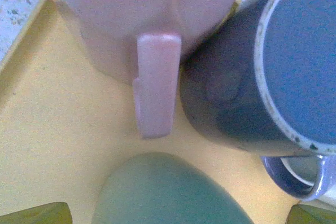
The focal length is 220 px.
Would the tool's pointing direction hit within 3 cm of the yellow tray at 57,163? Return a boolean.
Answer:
False
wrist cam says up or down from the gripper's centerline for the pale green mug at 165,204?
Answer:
Up, as the camera sees it.
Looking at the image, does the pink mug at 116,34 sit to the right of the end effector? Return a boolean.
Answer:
False
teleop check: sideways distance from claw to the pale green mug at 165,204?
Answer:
Best guess: 0.5 cm to the left.
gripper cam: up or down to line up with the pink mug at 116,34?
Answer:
Direction: up.
